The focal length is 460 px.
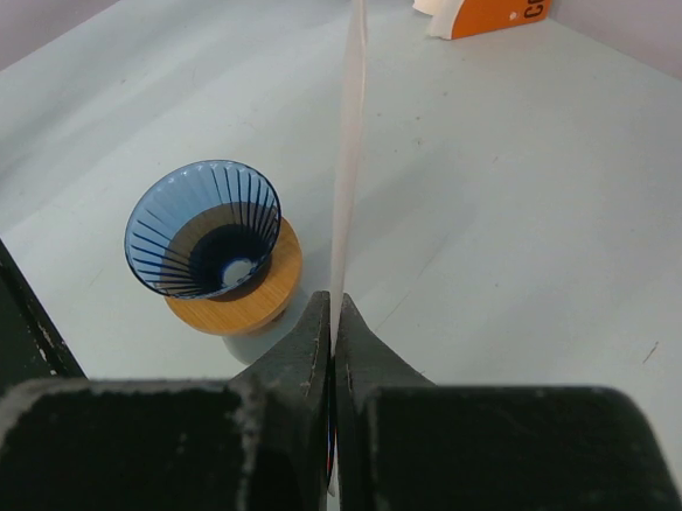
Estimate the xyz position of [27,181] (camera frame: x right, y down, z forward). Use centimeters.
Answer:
(-39.4, -9.3, 56.2)

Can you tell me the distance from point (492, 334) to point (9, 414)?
42.7 centimetres

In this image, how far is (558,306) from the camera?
1.404 feet

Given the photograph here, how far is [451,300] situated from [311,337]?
0.358 metres

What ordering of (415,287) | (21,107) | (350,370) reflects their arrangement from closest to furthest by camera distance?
(350,370) → (415,287) → (21,107)

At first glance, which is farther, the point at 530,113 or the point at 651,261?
the point at 530,113

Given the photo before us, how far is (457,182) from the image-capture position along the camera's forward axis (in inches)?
19.73

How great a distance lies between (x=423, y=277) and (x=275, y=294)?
19.5 centimetres

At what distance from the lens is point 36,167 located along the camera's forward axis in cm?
57.2

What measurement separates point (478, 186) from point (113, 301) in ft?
1.335

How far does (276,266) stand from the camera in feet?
1.026

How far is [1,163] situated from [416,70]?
1.808 feet

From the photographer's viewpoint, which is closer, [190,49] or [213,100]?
[213,100]

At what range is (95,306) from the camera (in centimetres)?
47.3

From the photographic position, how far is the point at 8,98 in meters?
0.638

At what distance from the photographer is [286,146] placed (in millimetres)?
546

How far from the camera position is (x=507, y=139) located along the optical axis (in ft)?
1.711

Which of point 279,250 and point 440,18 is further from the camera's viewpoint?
point 440,18

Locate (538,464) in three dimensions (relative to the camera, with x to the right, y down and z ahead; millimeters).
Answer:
(13, 14, 31)

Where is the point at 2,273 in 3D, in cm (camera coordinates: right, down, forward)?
(-38.0, 2.0, 50.3)

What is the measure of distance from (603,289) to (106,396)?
478 mm

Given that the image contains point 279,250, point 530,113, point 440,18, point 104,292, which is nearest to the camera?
point 279,250

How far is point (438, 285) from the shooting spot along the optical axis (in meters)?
0.449
